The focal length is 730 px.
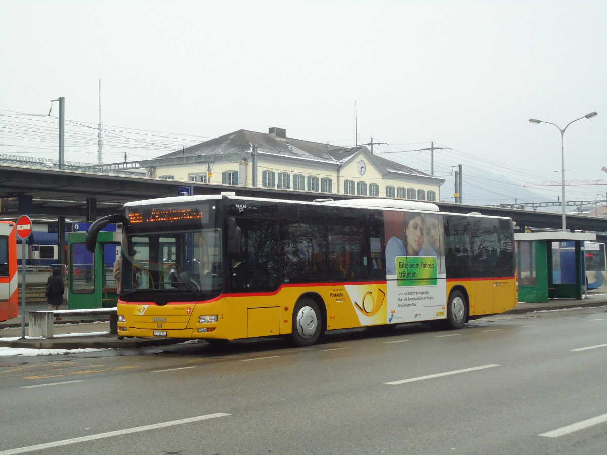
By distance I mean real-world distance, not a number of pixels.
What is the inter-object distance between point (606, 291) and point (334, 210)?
36.4 metres

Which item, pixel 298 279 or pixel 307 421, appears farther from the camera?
pixel 298 279

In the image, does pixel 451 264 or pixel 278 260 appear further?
pixel 451 264

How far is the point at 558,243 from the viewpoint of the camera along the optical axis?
31188 millimetres

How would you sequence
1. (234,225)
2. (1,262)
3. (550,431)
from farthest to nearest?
(1,262) → (234,225) → (550,431)

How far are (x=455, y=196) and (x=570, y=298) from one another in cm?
3664

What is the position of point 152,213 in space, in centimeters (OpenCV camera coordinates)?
(-285, -27, 1384)

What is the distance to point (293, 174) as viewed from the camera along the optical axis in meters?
76.6

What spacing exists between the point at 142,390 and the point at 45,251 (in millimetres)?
47175

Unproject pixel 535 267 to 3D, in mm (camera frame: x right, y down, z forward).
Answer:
(9413, 1632, 29797)

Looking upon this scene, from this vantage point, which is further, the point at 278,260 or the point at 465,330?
the point at 465,330

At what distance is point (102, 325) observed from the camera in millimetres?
20922

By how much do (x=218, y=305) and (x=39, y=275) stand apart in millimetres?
26831

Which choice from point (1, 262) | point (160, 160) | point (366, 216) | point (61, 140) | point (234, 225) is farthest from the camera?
point (160, 160)

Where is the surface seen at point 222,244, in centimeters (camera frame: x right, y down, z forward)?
(-145, 30, 1319)

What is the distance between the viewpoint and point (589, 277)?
46531 millimetres

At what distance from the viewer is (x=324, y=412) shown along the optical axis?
7.59 meters

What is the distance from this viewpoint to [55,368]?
12.1 m

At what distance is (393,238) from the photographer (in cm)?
1716

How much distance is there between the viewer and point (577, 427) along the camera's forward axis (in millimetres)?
6918

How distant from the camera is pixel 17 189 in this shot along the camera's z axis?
112ft

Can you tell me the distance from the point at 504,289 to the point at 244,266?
9.72 m

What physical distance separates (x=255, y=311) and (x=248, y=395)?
16.5 ft
